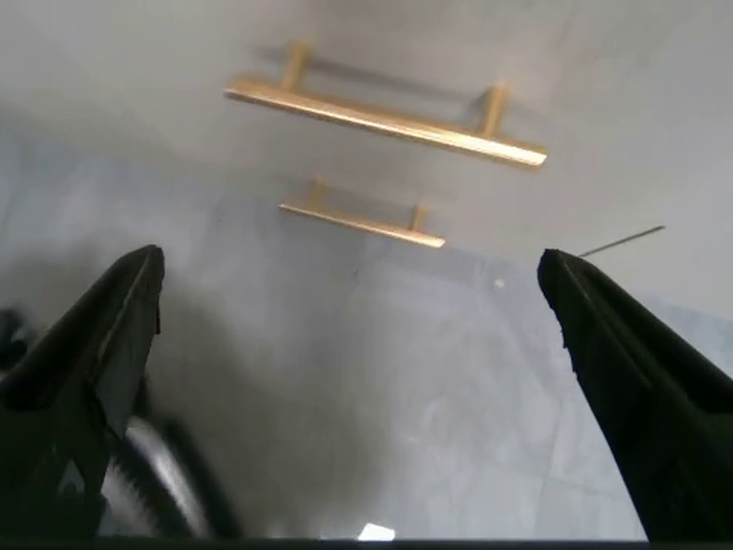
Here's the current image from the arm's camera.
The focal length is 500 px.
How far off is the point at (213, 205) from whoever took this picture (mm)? approx. 619 mm
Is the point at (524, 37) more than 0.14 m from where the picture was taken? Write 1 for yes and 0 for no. 1
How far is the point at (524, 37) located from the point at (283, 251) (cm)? approx. 47.2 cm
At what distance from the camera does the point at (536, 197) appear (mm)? approx. 347 mm
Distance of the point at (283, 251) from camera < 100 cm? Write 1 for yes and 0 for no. 1
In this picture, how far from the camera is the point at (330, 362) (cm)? approx. 62.4 cm
